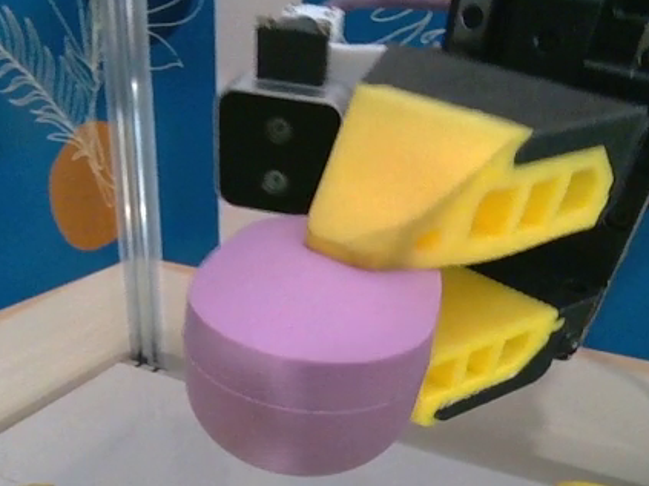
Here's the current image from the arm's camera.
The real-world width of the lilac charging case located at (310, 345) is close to 1.5 inches.
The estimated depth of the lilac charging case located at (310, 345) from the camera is 3.3 inches.
